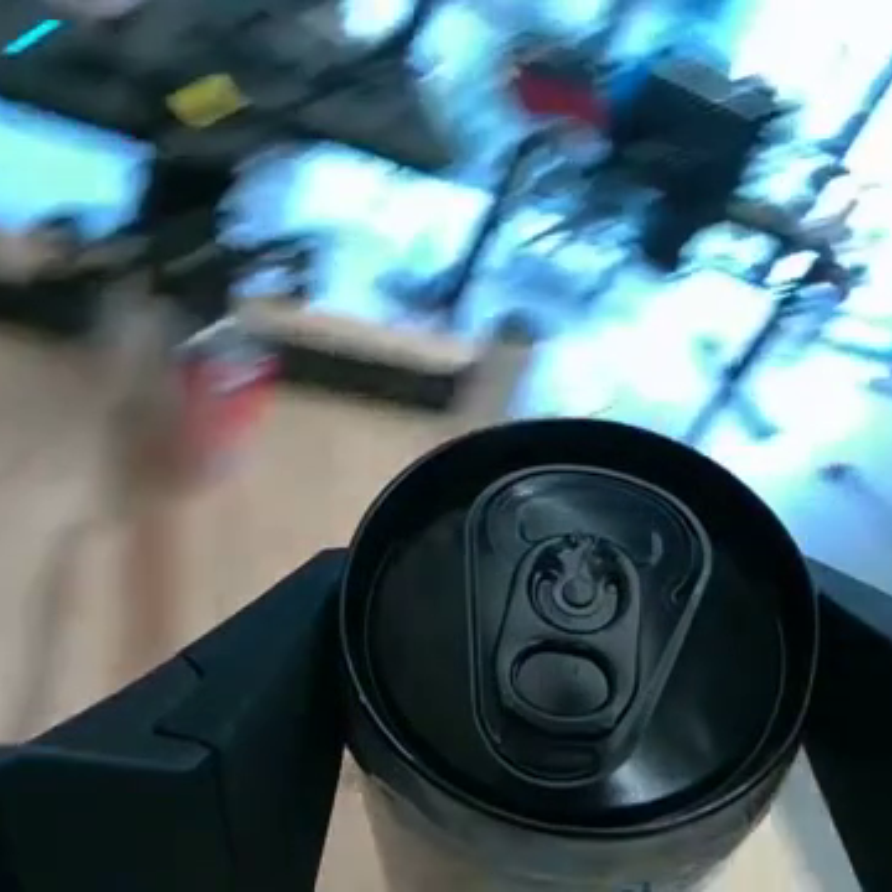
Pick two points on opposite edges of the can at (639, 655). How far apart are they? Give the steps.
Actual size: about 5.3 cm
Edge pixels: (343, 655), (813, 655)
Size in the image = 813 - 343 = 470 px
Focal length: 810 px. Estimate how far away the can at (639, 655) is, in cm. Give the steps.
Depth = focal length * actual size / size in the image = 810 * 5.3 / 470 = 9.1 cm
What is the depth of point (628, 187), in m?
2.633
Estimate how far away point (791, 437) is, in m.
3.475
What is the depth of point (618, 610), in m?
0.090
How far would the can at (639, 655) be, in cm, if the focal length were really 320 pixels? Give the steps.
Depth = focal length * actual size / size in the image = 320 * 5.3 / 470 = 3.6 cm
